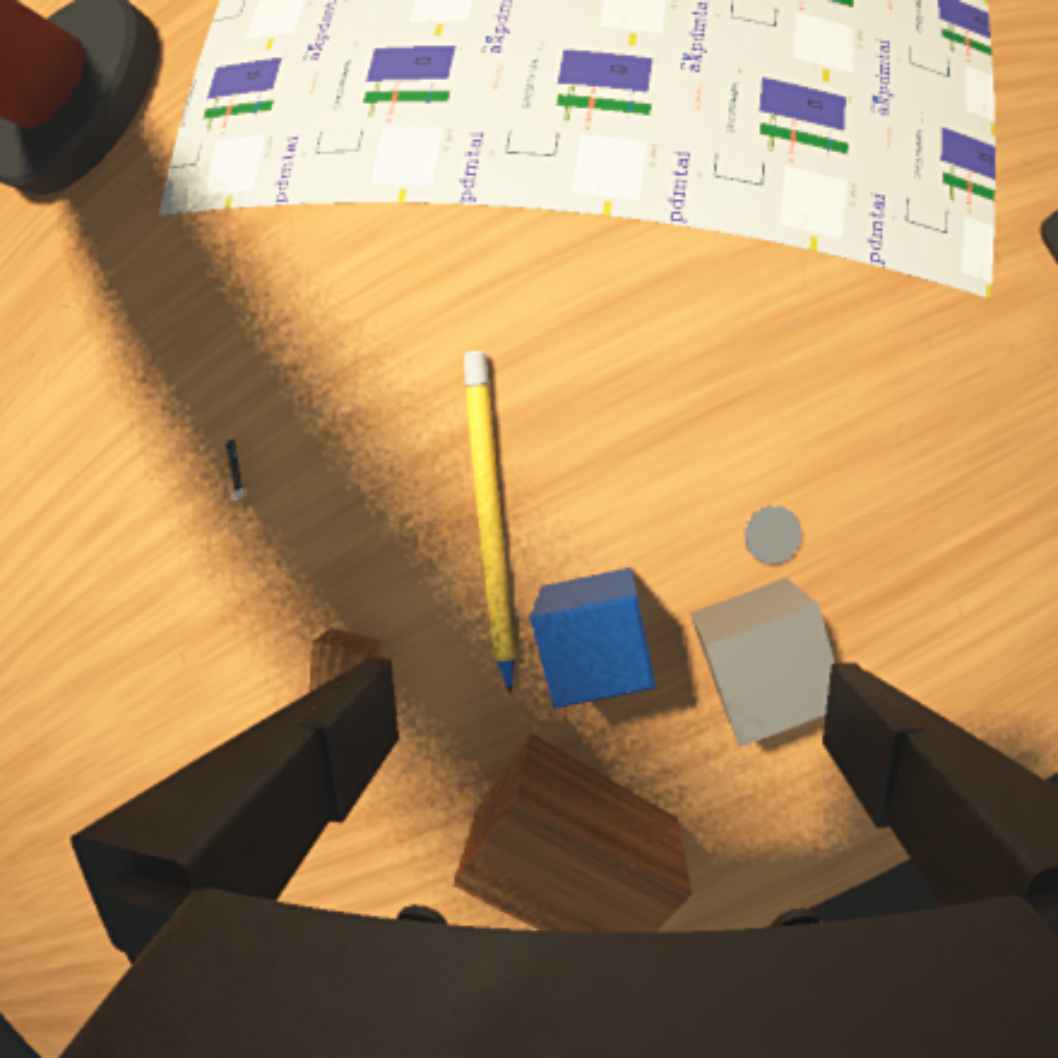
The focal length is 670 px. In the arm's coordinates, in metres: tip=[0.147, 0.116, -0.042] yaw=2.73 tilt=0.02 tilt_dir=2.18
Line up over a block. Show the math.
Block: at (592, 638)
Spot straight below the gripper: (608, 641)
Offset right in the image ≈ -0.004 m
Offset up in the image ≈ 0.002 m
Image right, in the arm's axes = (cos(yaw), sin(yaw)) = (cos(2.73), sin(2.73)) = (-0.916, 0.400)
Image up, in the arm's axes = (-sin(yaw), cos(yaw)) = (-0.400, -0.916)
Move = offset right × image right + offset up × image up = -0.004 × (-0.916, 0.400) + 0.002 × (-0.400, -0.916) = (0.003, -0.003) m
Goal = tip + move = (0.147, 0.116) + (0.003, -0.003) = (0.150, 0.113) m
Distance to move = √(0.003² + (-0.003)²) = 0.004 m
Already lined up (within 0.02 m)? 0.004 < 0.02, so yes
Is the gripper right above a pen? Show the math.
Pen: at (489, 513)
Spot straight below the gripper: (608, 641)
Offset right in the image ≈ -0.035 m
Offset up in the image ≈ 0.030 m
Image right, in the arm's axes = (cos(yaw), sin(yaw)) = (cos(2.73), sin(2.73)) = (-0.916, 0.400)
Image up, in the arm's axes = (-sin(yaw), cos(yaw)) = (-0.400, -0.916)
Move = offset right × image right + offset up × image up = -0.035 × (-0.916, 0.400) + 0.030 × (-0.400, -0.916) = (0.020, -0.041) m
Goal = tip + move = (0.147, 0.116) + (0.020, -0.041) = (0.167, 0.075) m
Distance to move = √(0.020² + (-0.041)²) = 0.046 m
Lined up (within 0.02 m)? 0.046 ≥ 0.02, so no
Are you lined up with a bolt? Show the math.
Bolt: at (234, 472)
Spot straight below the gripper: (608, 641)
Offset right in the image ≈ -0.123 m
Offset up in the image ≈ 0.045 m
Image right, in the arm's axes = (cos(yaw), sin(yaw)) = (cos(2.73), sin(2.73)) = (-0.916, 0.400)
Image up, in the arm's axes = (-sin(yaw), cos(yaw)) = (-0.400, -0.916)
Move = offset right × image right + offset up × image up = -0.123 × (-0.916, 0.400) + 0.045 × (-0.400, -0.916) = (0.095, -0.090) m
Goal = tip + move = (0.147, 0.116) + (0.095, -0.090) = (0.242, 0.026) m
Distance to move = √(0.095² + (-0.090)²) = 0.131 m
Lined up (within 0.02 m)? 0.131 ≥ 0.02, so no
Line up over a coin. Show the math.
Coin: at (773, 535)
Spot straight below the gripper: (608, 641)
Offset right in the image ≈ 0.052 m
Offset up in the image ≈ 0.023 m
Image right, in the arm's axes = (cos(yaw), sin(yaw)) = (cos(2.73), sin(2.73)) = (-0.916, 0.400)
Image up, in the arm's axes = (-sin(yaw), cos(yaw)) = (-0.400, -0.916)
Move = offset right × image right + offset up × image up = 0.052 × (-0.916, 0.400) + 0.023 × (-0.400, -0.916) = (-0.057, 0.000) m
Goal = tip + move = (0.147, 0.116) + (-0.057, 0.000) = (0.090, 0.116) m
Distance to move = √((-0.057)² + 0.000²) = 0.057 m
Already lined up (within 0.02 m)? 0.057 ≥ 0.02, so no
